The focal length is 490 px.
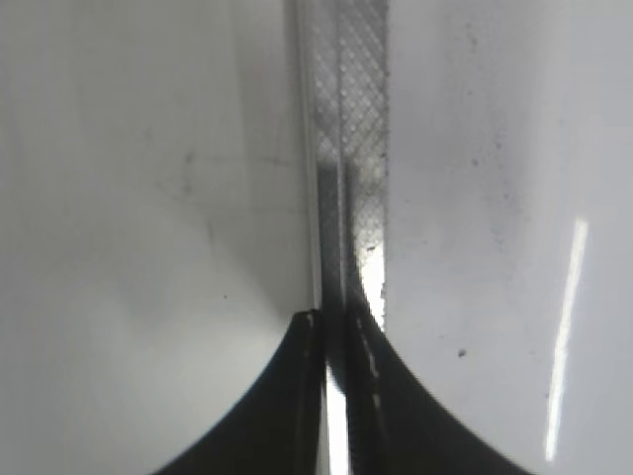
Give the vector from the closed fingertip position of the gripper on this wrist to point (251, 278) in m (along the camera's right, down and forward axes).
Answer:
(-0.019, -0.017, 0.002)

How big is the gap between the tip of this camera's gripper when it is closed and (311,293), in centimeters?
1.4

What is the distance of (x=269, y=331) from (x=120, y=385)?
0.042m

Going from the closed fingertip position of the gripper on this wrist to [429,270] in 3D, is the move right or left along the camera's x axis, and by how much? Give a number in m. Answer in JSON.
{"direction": "right", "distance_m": 0.026}

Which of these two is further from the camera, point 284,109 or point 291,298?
point 291,298

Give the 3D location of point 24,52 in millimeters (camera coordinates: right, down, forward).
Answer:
(-60, -34, 100)

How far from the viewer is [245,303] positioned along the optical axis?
0.125 m

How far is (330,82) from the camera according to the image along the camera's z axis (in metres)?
0.100

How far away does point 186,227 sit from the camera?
118 millimetres

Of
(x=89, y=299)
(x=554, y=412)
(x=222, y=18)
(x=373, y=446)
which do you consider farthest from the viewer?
(x=554, y=412)

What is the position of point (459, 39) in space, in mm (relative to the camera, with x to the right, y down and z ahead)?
(30, -38, 101)

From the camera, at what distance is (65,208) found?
11.2 centimetres

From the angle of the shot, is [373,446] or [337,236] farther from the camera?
[337,236]

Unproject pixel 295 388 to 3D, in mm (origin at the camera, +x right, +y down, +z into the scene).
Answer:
(-4, 29, 84)

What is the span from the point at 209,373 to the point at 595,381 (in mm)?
109

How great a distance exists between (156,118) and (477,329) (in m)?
0.095

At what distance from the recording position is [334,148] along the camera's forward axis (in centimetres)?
10.4

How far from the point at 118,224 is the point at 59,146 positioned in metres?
0.021

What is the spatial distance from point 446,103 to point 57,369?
0.116 m

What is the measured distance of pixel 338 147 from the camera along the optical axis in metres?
0.105

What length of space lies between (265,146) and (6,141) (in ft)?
0.182

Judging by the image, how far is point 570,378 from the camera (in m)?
0.138

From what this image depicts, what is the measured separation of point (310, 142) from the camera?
0.105 metres

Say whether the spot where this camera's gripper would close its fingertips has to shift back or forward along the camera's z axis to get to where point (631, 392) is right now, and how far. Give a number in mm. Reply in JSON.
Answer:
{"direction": "forward", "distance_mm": 32}

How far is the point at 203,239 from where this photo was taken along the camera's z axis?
0.120m

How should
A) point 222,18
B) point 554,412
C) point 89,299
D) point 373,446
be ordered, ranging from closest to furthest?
point 373,446
point 222,18
point 89,299
point 554,412
